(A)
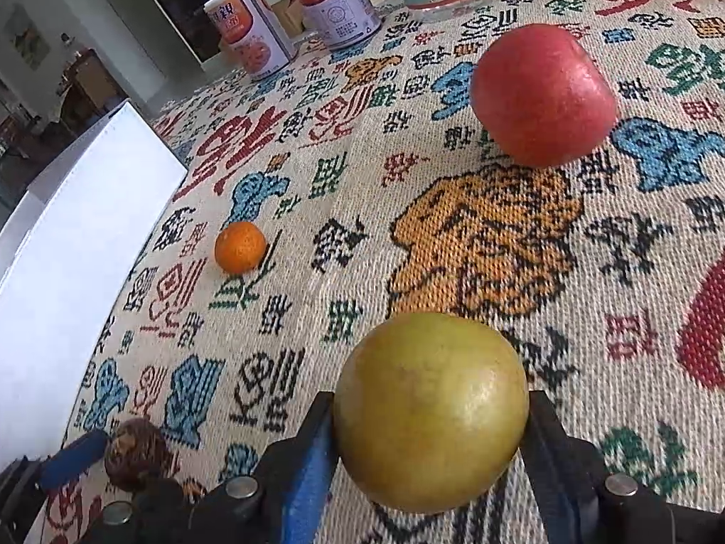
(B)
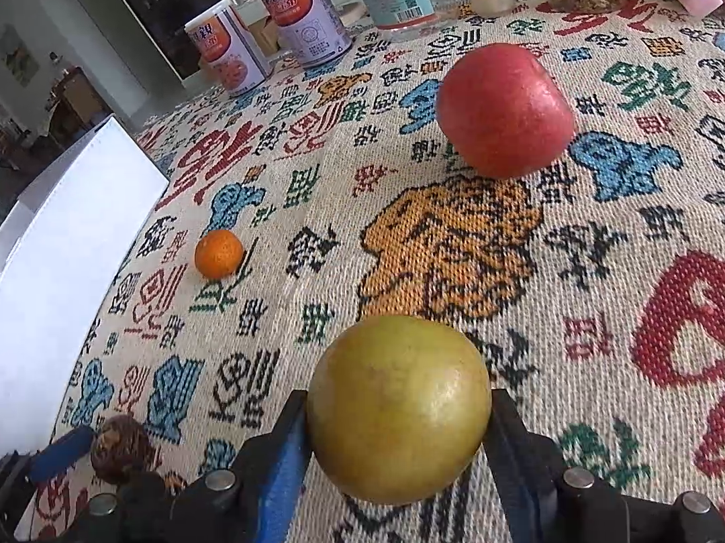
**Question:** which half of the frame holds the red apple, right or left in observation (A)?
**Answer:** Right.

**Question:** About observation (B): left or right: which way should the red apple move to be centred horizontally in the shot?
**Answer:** Left.

